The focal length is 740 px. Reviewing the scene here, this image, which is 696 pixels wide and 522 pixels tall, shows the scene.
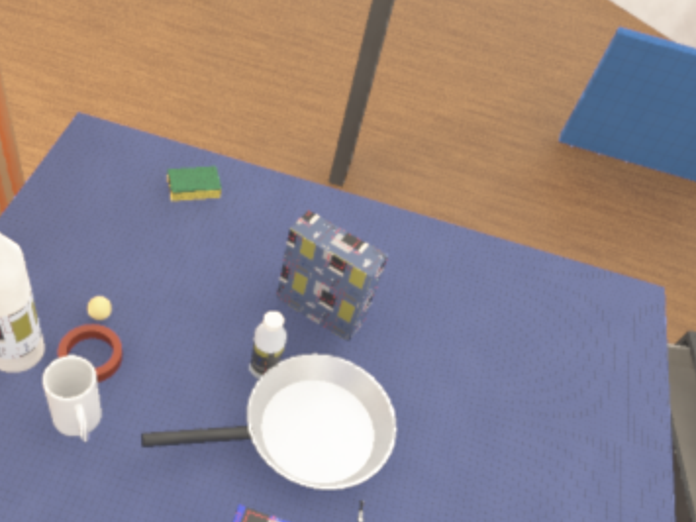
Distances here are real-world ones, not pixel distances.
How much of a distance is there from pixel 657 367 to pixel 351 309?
0.611 meters

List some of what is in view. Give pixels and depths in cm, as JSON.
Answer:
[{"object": "pan", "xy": [310, 422], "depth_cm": 120.2}, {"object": "mug", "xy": [71, 383], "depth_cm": 111.9}, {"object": "sponge", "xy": [195, 183], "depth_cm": 146.8}]

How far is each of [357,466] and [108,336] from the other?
18.36 inches

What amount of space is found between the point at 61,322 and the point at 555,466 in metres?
0.875

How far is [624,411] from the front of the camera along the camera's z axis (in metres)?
1.350

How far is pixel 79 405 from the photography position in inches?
40.85

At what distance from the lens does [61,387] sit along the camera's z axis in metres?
1.111

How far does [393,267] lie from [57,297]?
634 mm

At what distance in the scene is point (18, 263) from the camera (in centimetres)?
101.0

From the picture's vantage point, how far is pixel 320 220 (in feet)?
4.085

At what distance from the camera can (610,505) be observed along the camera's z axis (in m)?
1.221

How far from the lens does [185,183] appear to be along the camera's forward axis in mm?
1463

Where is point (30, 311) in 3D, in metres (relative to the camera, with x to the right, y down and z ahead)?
(-0.484, 0.075, 1.087)

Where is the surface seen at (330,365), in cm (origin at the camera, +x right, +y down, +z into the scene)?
(-3.0, 17.9, 124.8)

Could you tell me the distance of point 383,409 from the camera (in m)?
1.214
